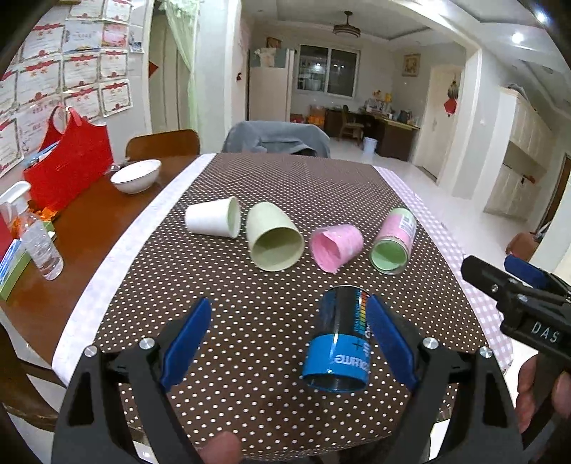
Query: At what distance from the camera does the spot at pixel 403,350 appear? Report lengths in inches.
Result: 2.7
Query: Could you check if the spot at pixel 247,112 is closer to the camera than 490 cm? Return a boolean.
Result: true
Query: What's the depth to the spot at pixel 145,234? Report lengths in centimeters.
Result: 37.8
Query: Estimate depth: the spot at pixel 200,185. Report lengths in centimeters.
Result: 55.4
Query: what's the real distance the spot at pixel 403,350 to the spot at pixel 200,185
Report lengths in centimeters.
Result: 59.3
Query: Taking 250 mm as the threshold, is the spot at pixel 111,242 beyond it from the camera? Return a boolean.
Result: true
